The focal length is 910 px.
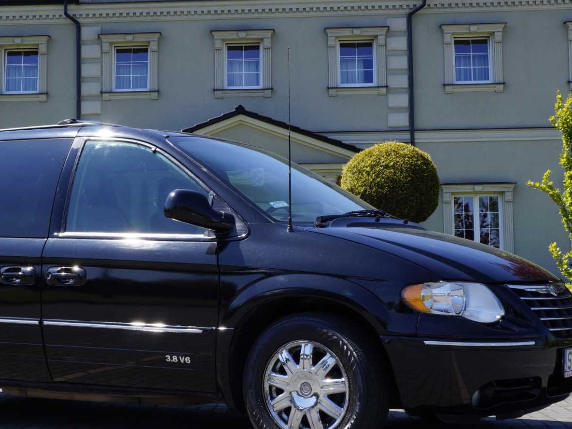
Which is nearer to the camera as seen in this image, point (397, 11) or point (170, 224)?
point (170, 224)

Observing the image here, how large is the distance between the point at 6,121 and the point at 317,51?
875cm

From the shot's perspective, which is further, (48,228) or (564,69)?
(564,69)

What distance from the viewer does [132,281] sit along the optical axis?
532 centimetres

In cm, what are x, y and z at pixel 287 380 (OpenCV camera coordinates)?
(1, 89, 493)

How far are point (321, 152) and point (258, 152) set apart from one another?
1760 cm

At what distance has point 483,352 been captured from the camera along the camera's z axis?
4678mm

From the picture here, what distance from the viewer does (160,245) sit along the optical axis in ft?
17.5

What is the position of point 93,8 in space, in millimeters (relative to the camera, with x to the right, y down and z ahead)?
(-5298, -5699, 24823)

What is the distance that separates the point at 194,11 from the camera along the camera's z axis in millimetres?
24639

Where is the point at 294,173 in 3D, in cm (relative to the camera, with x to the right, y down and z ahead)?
(6, -28, 626)

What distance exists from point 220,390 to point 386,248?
4.05ft

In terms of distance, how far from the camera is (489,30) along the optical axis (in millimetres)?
24739

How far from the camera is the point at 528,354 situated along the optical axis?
4.79 meters

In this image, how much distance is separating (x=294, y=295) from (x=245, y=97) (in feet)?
65.8

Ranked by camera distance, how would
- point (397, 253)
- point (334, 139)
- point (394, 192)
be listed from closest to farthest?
point (397, 253)
point (394, 192)
point (334, 139)

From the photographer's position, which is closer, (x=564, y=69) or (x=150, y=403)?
(x=150, y=403)

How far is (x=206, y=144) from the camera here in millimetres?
5990

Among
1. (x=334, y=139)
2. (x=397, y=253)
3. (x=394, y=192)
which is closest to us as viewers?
(x=397, y=253)

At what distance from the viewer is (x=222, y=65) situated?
24727 mm

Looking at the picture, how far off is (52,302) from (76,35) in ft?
67.8

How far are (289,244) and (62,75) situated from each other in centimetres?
2114

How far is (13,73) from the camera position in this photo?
82.5 ft
